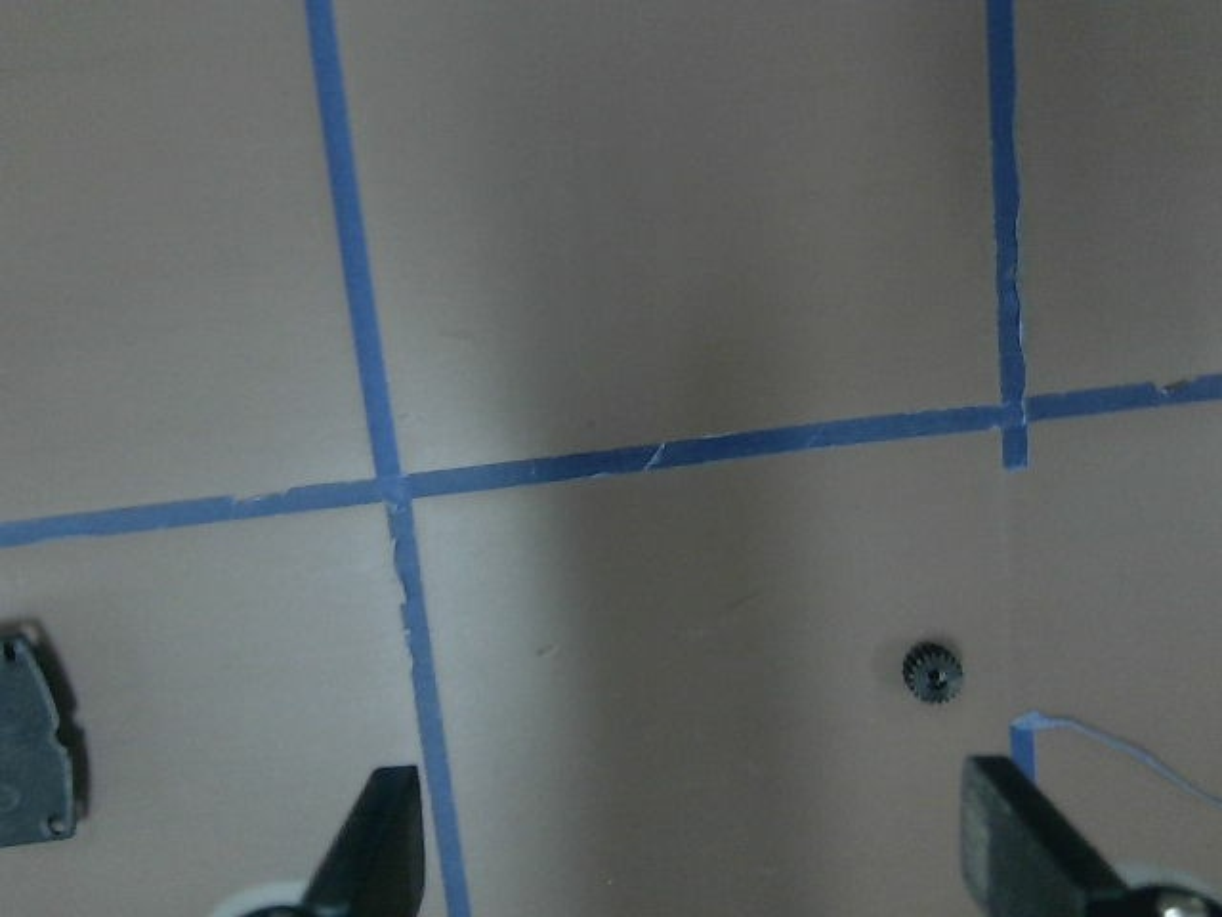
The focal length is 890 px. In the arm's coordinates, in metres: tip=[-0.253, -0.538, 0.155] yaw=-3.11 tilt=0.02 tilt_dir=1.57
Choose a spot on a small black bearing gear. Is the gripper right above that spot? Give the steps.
Small black bearing gear: at (930, 667)
Where the gripper would land: (651, 541)
Offset right in the image ≈ 0.111 m
Offset up in the image ≈ -0.055 m
Image right, in the arm's axes = (cos(yaw), sin(yaw)) = (cos(-3.11), sin(-3.11)) = (-1.000, -0.032)
Image up, in the arm's axes = (-sin(yaw), cos(yaw)) = (0.032, -1.000)
Move = offset right × image right + offset up × image up = 0.111 × (-1.000, -0.032) + (-0.055) × (0.032, -1.000) = (-0.113, 0.051) m
Target = tip + move = (-0.253, -0.538) + (-0.113, 0.051) = (-0.366, -0.487) m
Distance to move = √((-0.113)² + 0.051²) = 0.124 m
Lined up (within 0.02 m)? 0.124 ≥ 0.02, so no
